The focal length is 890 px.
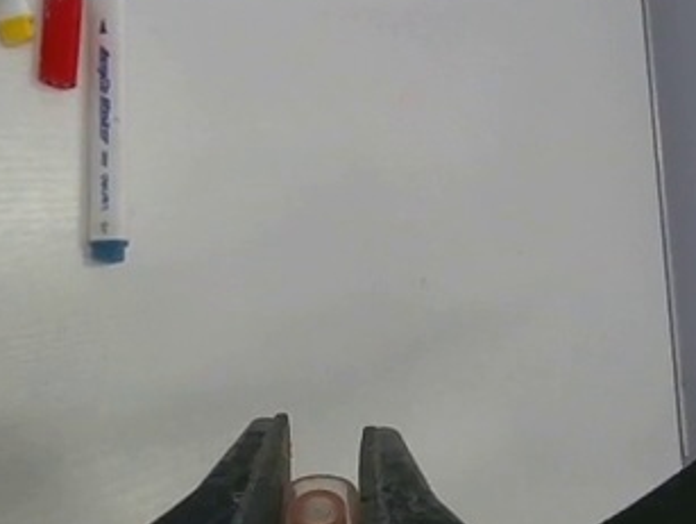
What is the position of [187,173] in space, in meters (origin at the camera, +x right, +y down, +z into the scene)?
(-0.059, -0.032, 0.332)

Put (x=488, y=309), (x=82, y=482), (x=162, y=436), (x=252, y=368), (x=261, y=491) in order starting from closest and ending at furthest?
(x=261, y=491) → (x=82, y=482) → (x=162, y=436) → (x=252, y=368) → (x=488, y=309)

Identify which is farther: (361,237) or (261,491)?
(361,237)

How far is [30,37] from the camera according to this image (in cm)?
28.8

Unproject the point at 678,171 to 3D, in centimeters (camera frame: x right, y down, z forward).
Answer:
(25.9, -7.0, 69.7)

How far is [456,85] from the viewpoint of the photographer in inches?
18.05

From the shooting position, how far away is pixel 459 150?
0.46 metres

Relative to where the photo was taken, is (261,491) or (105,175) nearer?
(261,491)

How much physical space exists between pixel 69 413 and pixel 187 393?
4.8cm

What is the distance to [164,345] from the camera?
0.32m

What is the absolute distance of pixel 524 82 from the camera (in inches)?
19.91

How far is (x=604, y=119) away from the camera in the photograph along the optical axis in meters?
0.57

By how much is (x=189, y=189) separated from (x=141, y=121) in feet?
0.10

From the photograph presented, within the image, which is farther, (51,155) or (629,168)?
(629,168)

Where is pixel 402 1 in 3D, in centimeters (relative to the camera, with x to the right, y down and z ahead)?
(2.6, -12.3, 43.2)

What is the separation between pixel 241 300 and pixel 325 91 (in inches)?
4.02

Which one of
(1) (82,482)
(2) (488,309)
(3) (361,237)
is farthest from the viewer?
(2) (488,309)

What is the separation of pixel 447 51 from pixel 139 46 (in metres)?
0.18

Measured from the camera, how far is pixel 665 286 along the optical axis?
2.046ft

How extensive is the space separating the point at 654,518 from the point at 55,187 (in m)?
0.22

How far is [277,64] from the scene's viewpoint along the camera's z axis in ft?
1.21

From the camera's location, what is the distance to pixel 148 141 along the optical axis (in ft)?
1.05
